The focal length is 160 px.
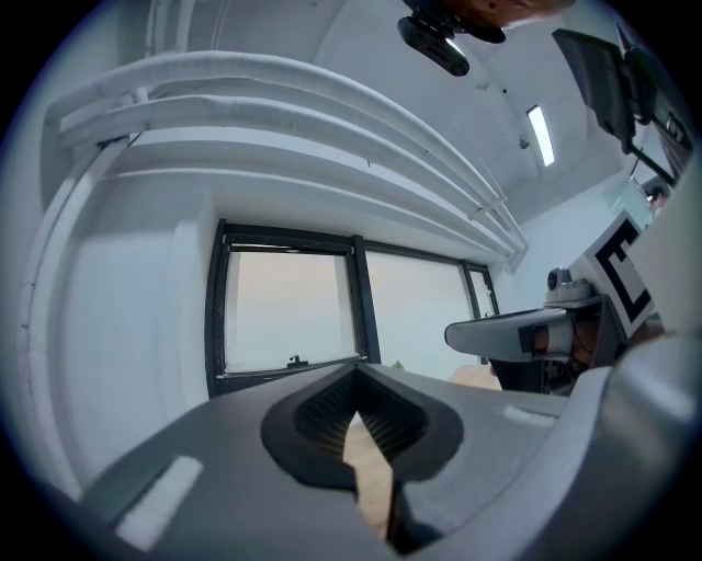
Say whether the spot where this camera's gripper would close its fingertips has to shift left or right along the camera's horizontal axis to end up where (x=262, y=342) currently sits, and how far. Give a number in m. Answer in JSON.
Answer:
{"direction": "left", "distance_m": 0.478}

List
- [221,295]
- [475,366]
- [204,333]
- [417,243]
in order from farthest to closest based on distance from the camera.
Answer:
[417,243] → [475,366] → [221,295] → [204,333]

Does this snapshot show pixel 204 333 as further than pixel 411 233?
No

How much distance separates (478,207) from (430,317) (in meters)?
1.11

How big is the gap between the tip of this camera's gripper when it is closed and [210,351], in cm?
84.8

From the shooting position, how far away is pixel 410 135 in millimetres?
633

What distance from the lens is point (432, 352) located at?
1272 millimetres

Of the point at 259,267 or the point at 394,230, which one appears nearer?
the point at 259,267

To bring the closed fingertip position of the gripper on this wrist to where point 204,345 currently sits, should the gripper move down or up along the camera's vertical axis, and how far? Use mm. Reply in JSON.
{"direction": "down", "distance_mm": 239}

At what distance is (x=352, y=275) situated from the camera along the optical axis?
110.5 cm

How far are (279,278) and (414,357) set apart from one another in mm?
1106

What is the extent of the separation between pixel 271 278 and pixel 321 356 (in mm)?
534

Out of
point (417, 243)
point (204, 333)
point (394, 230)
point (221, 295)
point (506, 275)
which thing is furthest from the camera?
point (506, 275)

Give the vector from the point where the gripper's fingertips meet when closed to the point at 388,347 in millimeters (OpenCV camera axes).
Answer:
(240, 407, 969)

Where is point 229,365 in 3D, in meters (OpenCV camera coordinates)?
(-0.605, 0.417, 0.654)

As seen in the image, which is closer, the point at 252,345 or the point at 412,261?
the point at 252,345

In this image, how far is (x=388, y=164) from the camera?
0.80 m

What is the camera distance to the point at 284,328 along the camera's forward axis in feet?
2.79

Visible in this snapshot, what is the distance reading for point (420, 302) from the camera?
1.37m

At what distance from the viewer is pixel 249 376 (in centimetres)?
65.1

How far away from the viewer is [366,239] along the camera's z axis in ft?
4.10

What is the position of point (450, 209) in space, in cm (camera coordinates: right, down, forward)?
(87.4, -64.1, 129.3)

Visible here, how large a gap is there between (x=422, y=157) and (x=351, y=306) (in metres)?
1.03

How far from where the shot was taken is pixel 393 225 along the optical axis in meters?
1.09

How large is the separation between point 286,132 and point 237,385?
117.2cm

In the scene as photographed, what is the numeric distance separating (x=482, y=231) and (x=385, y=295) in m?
1.61

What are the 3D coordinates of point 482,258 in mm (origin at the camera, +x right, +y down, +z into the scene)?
(1800, -323, 1954)
